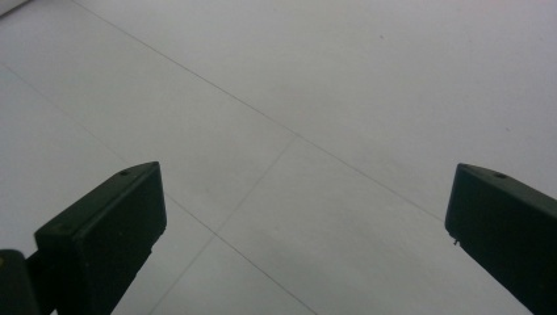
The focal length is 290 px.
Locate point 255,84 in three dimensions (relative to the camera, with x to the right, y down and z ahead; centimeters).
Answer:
(-1.9, -6.1, 24.1)

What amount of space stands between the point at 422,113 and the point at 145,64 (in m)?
0.239

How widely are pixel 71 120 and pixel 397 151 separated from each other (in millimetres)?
257

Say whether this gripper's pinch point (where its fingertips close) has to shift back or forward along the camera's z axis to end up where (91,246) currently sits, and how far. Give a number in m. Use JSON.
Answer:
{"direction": "back", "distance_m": 0.054}

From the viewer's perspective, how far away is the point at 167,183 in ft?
0.665

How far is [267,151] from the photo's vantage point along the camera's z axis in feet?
0.696

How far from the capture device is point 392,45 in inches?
10.21

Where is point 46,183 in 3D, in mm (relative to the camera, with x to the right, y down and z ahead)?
(-167, 19, 204)

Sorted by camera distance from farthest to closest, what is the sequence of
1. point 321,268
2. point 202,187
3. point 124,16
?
1. point 124,16
2. point 202,187
3. point 321,268

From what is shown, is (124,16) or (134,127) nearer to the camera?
(134,127)

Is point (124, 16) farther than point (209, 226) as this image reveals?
Yes

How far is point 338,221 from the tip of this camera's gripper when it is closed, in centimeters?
8.9

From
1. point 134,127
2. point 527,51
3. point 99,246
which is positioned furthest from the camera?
point 527,51

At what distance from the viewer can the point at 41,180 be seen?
0.205 metres

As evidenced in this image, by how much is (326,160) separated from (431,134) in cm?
8.4

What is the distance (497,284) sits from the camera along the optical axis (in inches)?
6.65

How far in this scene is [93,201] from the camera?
6.7 centimetres

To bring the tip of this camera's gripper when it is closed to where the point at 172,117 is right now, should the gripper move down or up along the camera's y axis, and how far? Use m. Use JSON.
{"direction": "up", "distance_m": 0.038}

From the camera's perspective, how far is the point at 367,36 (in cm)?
26.5

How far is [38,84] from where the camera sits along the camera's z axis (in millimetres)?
247

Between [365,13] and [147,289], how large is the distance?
0.975 ft

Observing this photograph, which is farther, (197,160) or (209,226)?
(197,160)

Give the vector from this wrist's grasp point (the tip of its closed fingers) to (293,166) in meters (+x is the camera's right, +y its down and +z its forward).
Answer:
(0.002, 0.000, 0.094)

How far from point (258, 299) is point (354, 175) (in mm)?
103

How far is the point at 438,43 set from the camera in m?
0.259

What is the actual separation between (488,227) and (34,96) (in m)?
0.318

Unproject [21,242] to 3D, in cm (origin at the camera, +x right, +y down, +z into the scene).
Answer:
(-16.8, 5.6, 18.6)
